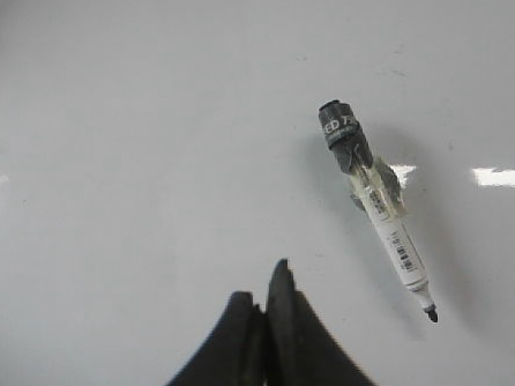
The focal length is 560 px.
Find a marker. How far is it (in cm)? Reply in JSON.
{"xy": [375, 186], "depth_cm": 32.2}
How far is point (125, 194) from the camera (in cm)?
35.9
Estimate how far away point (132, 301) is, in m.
0.35
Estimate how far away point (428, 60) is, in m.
0.35
